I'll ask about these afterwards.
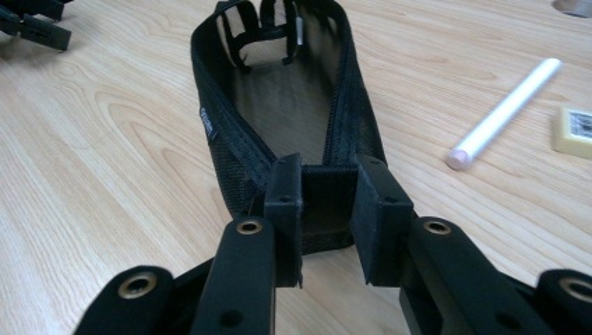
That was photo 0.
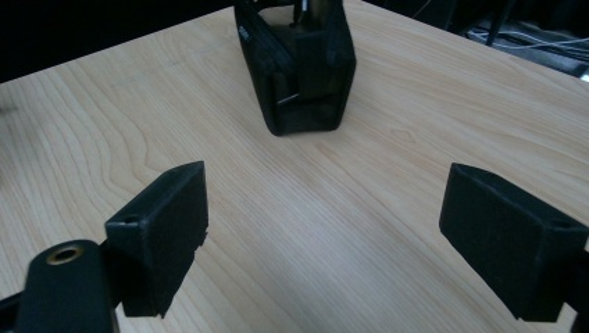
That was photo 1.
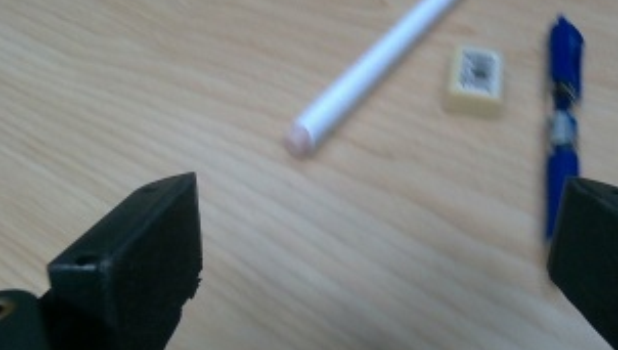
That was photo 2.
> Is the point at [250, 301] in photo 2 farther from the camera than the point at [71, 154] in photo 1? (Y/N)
N.
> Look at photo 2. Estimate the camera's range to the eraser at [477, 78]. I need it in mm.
Around 187 mm.
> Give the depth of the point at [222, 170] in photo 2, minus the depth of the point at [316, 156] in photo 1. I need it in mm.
-45 mm.
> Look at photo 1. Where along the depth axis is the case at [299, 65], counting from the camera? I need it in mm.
Around 189 mm.
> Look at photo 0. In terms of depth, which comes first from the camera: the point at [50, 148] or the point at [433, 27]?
The point at [50, 148].
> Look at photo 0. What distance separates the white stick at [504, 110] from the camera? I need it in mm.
Around 209 mm.
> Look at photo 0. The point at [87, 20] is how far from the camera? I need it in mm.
Around 388 mm.
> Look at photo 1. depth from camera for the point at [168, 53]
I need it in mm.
Around 328 mm.
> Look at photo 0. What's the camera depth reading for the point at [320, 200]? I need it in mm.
Around 97 mm.
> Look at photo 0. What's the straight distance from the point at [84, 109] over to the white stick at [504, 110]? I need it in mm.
Around 338 mm.
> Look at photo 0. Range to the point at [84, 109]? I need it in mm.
Around 267 mm.
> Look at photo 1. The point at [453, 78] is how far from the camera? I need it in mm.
Around 293 mm.
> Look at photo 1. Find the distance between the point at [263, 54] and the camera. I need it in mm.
Around 197 mm.
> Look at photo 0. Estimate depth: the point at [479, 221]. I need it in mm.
Around 171 mm.
